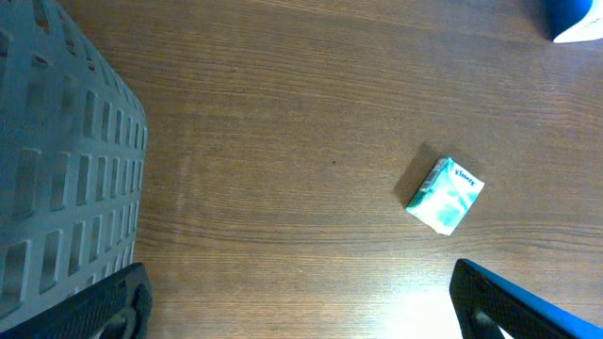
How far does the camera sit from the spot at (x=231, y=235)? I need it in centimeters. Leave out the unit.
33.5
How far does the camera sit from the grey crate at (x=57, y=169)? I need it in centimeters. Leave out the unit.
13.8
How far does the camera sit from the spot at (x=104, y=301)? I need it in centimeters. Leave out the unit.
7.6
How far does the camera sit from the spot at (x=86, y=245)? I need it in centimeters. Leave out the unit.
17.5
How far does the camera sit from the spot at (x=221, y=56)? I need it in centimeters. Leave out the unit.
33.7
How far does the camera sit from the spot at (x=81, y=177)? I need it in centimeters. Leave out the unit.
16.2
